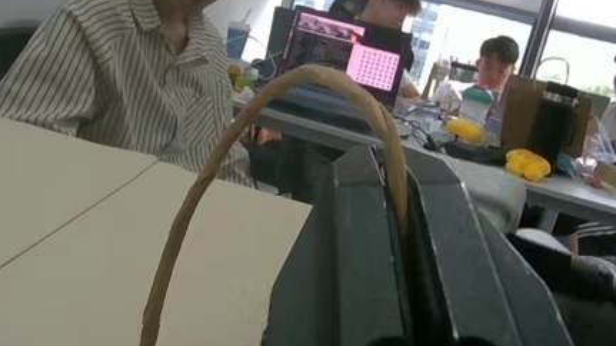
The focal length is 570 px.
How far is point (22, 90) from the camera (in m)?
0.940
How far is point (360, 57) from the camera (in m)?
1.485
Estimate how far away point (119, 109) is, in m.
0.935
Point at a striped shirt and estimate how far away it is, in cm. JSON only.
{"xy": [97, 76], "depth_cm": 94.7}
